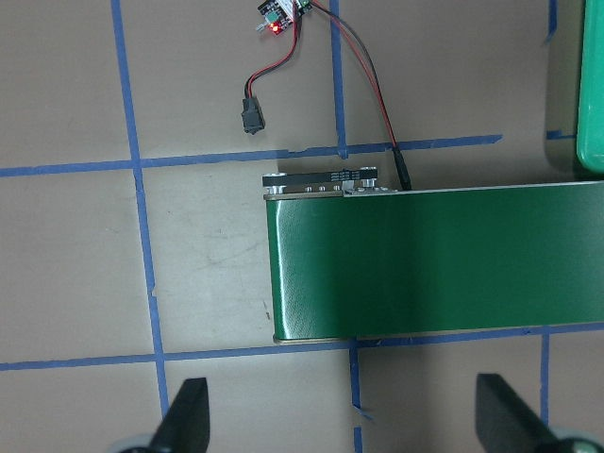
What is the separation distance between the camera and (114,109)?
49.7 cm

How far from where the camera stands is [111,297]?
532 mm

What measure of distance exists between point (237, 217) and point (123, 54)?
0.727 ft

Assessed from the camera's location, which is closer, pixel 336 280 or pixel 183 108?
pixel 336 280

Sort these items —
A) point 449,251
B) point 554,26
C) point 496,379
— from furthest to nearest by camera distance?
1. point 554,26
2. point 449,251
3. point 496,379

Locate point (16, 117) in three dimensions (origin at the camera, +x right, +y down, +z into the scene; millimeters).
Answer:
(-328, -126, 497)

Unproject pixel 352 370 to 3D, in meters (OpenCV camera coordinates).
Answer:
(0.060, 0.178, 0.549)

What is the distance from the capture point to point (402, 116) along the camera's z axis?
1.650ft

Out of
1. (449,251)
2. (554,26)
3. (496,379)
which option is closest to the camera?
(496,379)

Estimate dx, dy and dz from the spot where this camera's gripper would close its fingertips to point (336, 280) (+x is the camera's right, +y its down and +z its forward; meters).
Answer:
(0.021, -0.003, 0.292)

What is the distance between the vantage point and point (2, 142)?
50.2 cm

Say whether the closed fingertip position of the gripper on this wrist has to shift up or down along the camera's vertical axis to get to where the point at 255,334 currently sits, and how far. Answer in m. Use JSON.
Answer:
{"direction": "down", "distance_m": 0.074}

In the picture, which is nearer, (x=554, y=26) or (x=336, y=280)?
(x=336, y=280)

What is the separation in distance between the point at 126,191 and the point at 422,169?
346 mm

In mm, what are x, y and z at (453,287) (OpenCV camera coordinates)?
(155, 61, 455)

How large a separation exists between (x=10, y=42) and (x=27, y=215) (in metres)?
0.194

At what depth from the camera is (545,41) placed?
1.612 feet

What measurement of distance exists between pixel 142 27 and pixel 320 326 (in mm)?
380

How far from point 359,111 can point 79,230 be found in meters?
0.356

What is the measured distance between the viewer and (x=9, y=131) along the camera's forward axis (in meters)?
0.500

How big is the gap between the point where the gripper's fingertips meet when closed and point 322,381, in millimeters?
414

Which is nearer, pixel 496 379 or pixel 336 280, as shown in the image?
pixel 496 379

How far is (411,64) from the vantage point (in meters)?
0.494

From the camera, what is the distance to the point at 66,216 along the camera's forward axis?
1.692 feet

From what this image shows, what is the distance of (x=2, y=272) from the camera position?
525mm

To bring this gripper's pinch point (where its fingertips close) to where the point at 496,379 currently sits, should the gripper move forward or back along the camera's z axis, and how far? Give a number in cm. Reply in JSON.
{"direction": "back", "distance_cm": 2.4}

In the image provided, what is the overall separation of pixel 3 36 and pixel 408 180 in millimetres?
483
